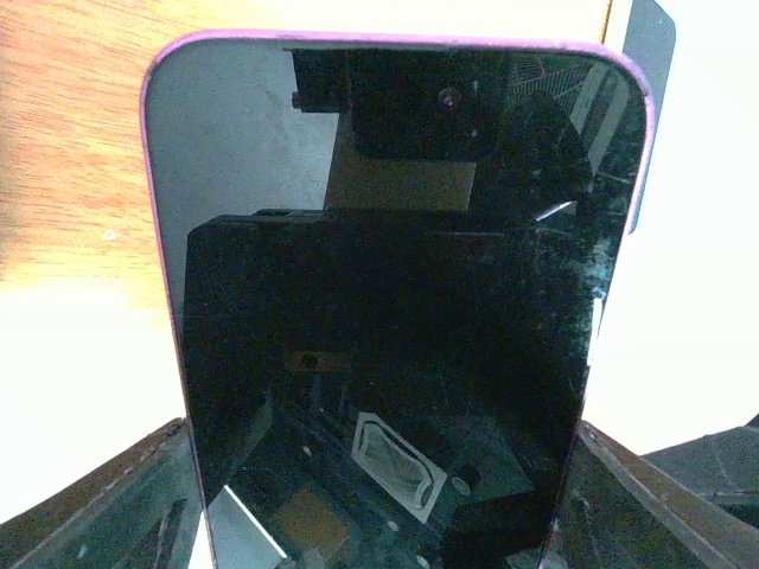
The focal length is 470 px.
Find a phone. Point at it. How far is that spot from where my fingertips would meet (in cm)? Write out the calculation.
Where the fingertips would meet: pixel (378, 445), depth ≈ 9.5 cm
Phone: pixel (394, 213), depth ≈ 7.0 cm
Ahead = object depth - fingertip depth = 7.0 - 9.5 = -2.5 cm
Right of the fingertips ≈ 0.2 cm
Down from the fingertips ≈ -4.4 cm
Total distance = √(ahead² + right² + down²) = √((-2.5)² + 0.2² + (-4.4)²) = 5.1 cm
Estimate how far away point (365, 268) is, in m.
0.073
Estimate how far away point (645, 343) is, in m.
0.413
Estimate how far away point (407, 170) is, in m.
0.069
